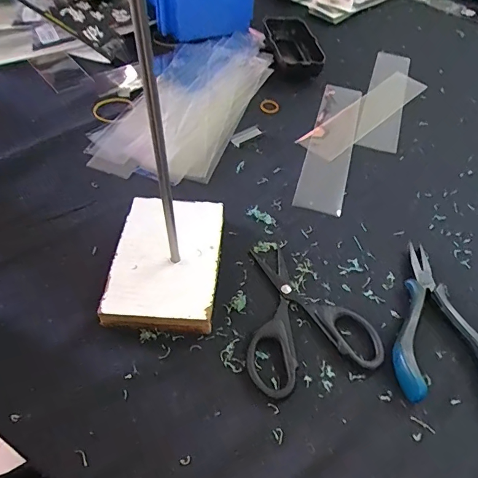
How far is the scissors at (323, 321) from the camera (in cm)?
28.0
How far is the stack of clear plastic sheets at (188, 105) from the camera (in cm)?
43.0
